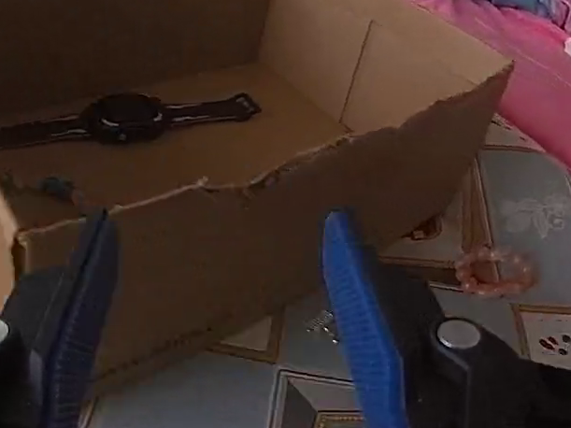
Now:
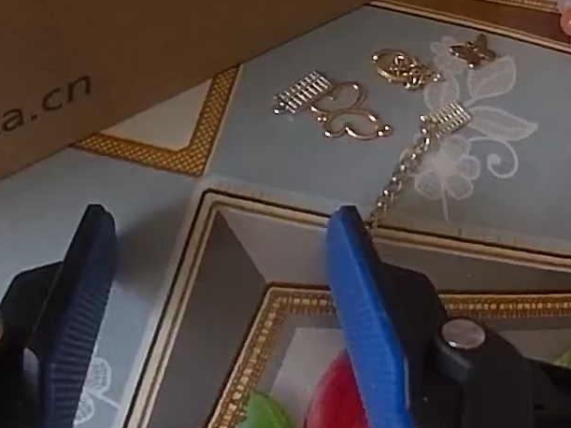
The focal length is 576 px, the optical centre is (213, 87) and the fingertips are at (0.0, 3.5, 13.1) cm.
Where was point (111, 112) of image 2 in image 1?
[227, 332]
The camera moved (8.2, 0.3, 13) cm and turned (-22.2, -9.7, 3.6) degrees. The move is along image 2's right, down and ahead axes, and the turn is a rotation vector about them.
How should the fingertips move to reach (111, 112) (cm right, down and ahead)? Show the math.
Same point in image 1: (227, 332)
Lens distortion: large, but it mostly cancels out here
Corrected for the turn = (227, 332) rotated by (22.2, 9.7, -3.6) degrees = (330, 93)
Parallax in x = 330 − 111 = 219 px
Pixels from centre = 330 − 213 = 117 px
Depth = (focal length × move right − pixels from centre × move ahead) / parallax = (576 × 8.2 − 117 × 13) / 219 = (4723.2 − 1521) / 219 = 3202.2 / 219 = 14.6 cm
Right of the camera = (x − centre x) × depth / focal length = (111 − 213) × 14.6 / 576 = -2.6 cm
Down from the camera = (y − centre y) × depth / focal length = (112 − 87) × 14.6 / 576 = 0.6 cm
From the fingertips = (right, down, depth) − fingertips = (-2.6, 0.6, 14.6) − (0.0, 3.5, 13.1) = (-2.6, -2.9, 1.5) cm
If I closed now, would that point be between the fingertips? no
